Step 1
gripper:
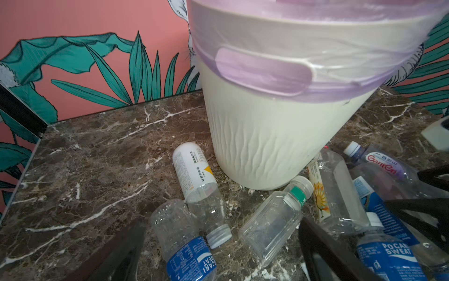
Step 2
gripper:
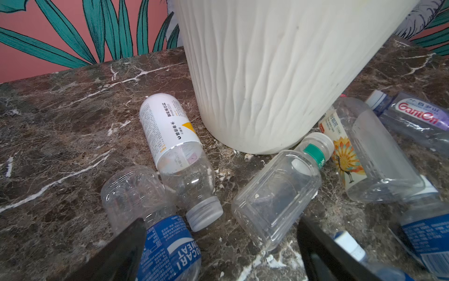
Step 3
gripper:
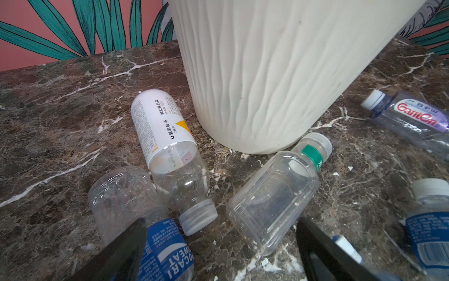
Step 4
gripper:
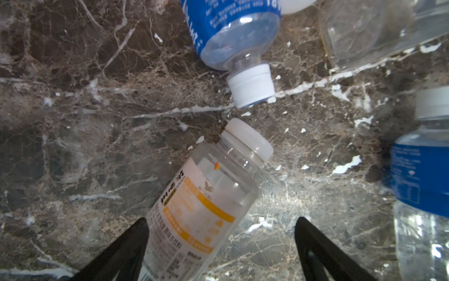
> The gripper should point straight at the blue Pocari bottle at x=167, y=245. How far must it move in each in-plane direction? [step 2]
4.5cm to the left and 5.7cm down in the tool frame.
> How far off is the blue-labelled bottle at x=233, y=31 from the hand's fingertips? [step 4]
About 10.8cm.
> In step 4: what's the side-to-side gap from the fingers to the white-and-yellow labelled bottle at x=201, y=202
It's 1.0cm to the left.
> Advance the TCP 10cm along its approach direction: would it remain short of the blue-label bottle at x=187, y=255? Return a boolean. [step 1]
false
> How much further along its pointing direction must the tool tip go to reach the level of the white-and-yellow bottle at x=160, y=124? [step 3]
Close to 12.0cm.
